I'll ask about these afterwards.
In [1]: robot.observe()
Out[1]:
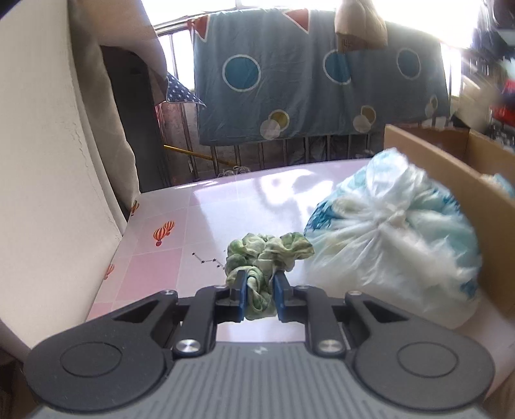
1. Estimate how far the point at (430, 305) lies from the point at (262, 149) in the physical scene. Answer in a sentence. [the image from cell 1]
My estimate is 1.441 meters.
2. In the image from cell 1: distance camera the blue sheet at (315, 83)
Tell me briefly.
Around 1.220 meters.
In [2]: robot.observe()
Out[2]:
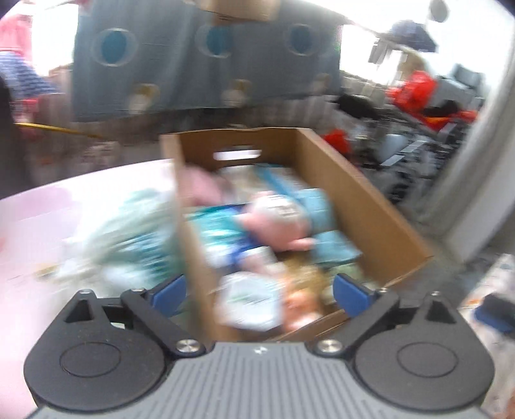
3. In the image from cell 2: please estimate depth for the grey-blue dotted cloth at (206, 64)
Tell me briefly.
Roughly 1.131 meters from the viewpoint.
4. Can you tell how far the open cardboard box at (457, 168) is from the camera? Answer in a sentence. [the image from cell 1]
Its depth is about 0.226 meters.
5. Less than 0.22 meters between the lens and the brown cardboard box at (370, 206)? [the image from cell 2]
no
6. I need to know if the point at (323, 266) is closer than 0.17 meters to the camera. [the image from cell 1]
no
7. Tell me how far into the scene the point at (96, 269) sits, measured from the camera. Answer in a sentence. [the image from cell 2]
It's 0.214 meters away.
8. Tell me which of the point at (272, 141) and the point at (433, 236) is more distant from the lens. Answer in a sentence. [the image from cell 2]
My answer is the point at (433, 236).
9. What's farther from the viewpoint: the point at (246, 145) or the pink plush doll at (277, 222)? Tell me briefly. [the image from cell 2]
Farther: the point at (246, 145)
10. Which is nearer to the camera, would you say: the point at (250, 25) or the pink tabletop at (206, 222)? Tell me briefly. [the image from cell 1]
The pink tabletop at (206, 222), I think.
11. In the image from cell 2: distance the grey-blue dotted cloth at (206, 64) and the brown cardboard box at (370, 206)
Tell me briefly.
Around 1.242 meters, point to point.
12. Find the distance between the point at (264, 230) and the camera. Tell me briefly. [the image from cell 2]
Approximately 0.333 meters.
